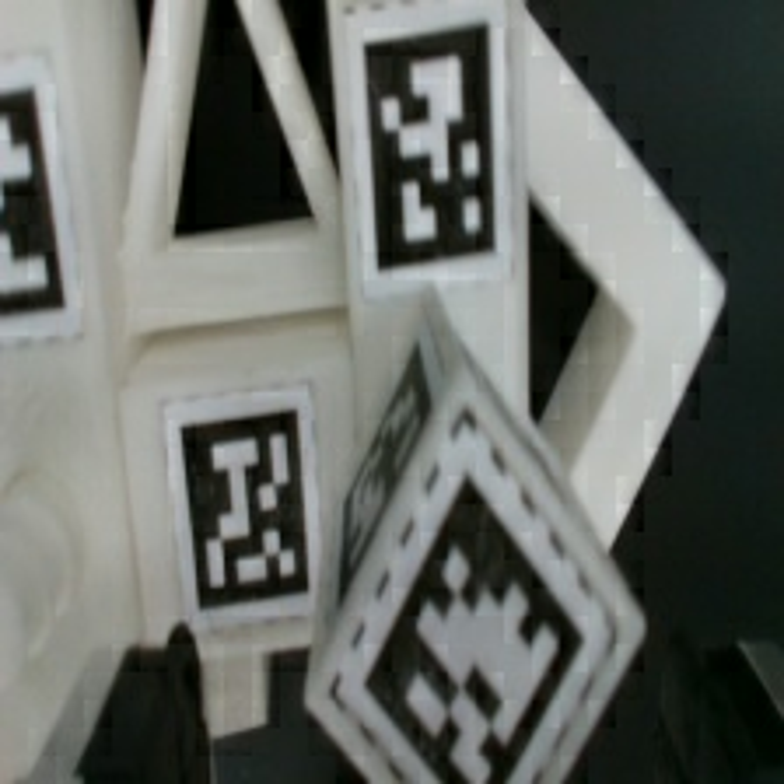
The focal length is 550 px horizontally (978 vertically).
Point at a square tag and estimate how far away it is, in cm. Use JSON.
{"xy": [239, 467], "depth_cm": 9.7}
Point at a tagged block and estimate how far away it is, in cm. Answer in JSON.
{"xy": [474, 628], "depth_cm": 6.9}
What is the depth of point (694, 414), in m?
0.205
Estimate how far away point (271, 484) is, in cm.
9.8
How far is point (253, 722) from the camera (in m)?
0.187
